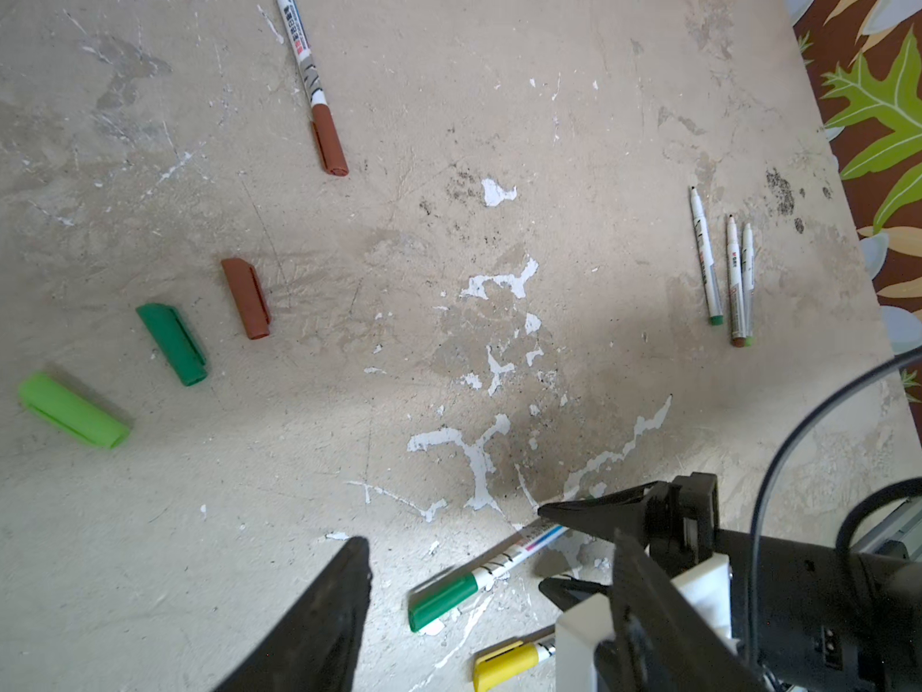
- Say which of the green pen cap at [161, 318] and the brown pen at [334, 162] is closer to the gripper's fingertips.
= green pen cap
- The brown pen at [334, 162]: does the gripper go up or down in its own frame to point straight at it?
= up
